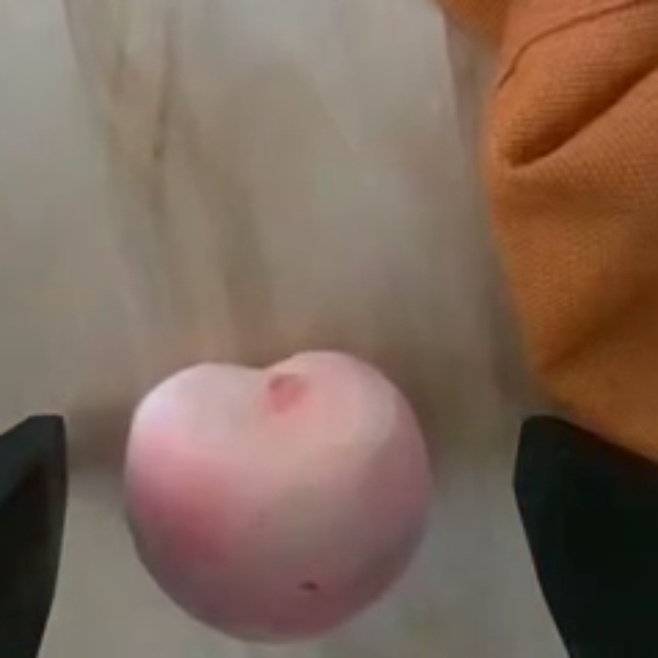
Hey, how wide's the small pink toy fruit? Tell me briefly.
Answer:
Something like 33 mm.
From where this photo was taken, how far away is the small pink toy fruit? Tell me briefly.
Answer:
Roughly 93 mm.
